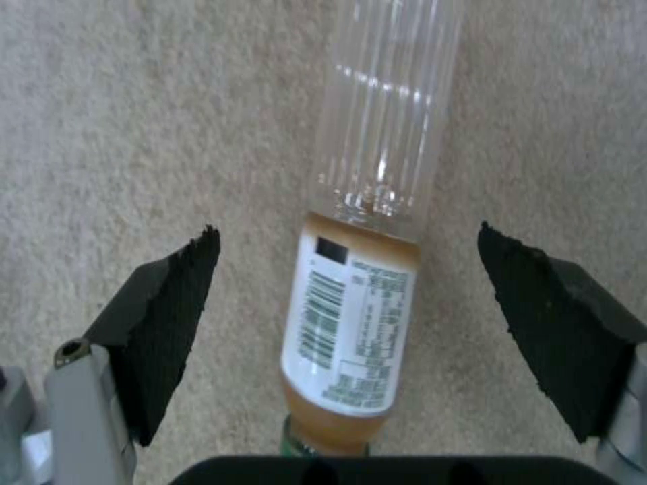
closer one? the spot at x=121, y=20 / the spot at x=27, y=92

the spot at x=121, y=20

Which is closer to where the photo was taken from, the spot at x=277, y=98 or the spot at x=119, y=121?

the spot at x=277, y=98

Between the spot at x=27, y=92 and the spot at x=119, y=121, what's the distance? Roughly is fine.

10 cm

Camera-to-spot at x=263, y=322 range? Roughly is fine.

18 cm

If I'm looking through this camera, how far away is the spot at x=265, y=281? Roughly is fine.

18 cm

How far apart are the spot at x=121, y=20 and the spot at x=277, y=98 in real space, point to point? Roughly is fine.

13 cm

